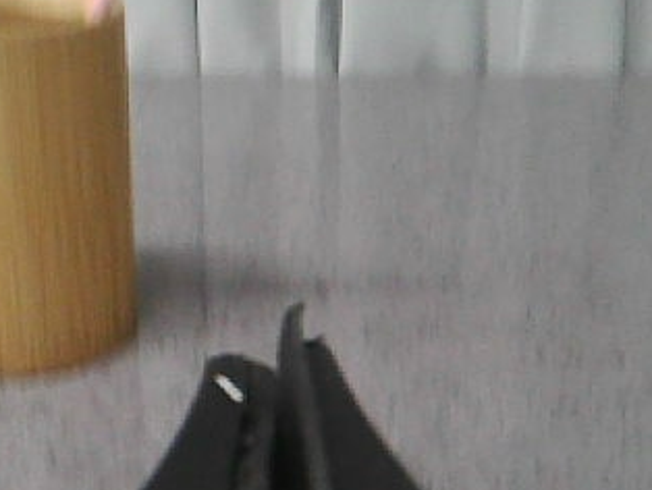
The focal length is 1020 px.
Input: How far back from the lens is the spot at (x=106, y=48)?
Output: 35.5 centimetres
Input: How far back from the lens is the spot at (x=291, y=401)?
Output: 10.0 centimetres
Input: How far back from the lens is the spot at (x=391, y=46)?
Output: 77.3 centimetres
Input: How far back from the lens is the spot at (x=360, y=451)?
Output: 9.1 centimetres
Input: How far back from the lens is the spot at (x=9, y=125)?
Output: 34.1 centimetres
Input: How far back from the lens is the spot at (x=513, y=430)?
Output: 35.9 centimetres
